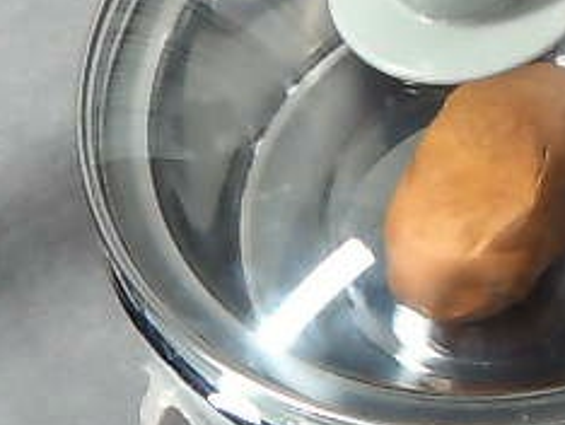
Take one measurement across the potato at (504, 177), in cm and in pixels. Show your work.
Real size ≈ 9.0 cm
Endpoints: (432, 316), (562, 68)
Apparent size = √((562 − 432)² + (316 − 68)²) = 280 px
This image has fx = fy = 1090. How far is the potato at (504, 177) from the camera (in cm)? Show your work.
Depth = focal length × real size / apparent size = 1090 × 9.0 / 280 = 35.0 cm
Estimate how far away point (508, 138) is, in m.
0.333
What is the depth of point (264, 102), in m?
0.416
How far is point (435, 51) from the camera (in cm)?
27.3
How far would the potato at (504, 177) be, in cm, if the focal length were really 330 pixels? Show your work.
Depth = focal length × real size / apparent size = 330 × 9.0 / 280 = 10.6 cm
